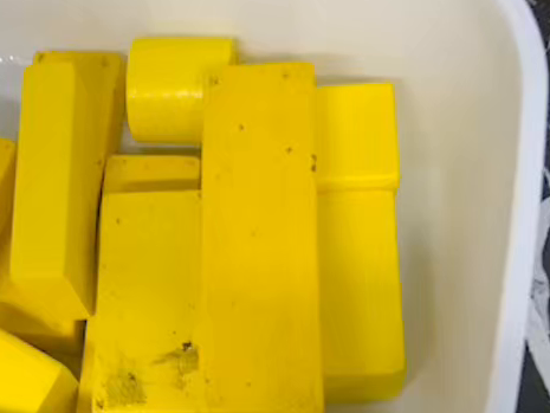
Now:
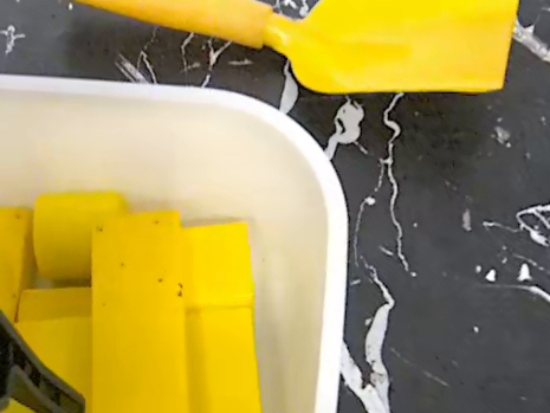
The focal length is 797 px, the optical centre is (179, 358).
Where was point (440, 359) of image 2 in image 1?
out of view
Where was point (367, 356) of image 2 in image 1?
hidden
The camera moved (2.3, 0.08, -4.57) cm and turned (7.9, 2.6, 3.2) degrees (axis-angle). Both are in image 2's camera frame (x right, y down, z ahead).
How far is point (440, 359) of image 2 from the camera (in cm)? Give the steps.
In image 1: out of view, so can't triangulate
Depth by eye ≈ 28.7 cm
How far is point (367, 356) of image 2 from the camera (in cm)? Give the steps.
In image 1: hidden, so can't triangulate
Depth by eye ≈ 29.1 cm
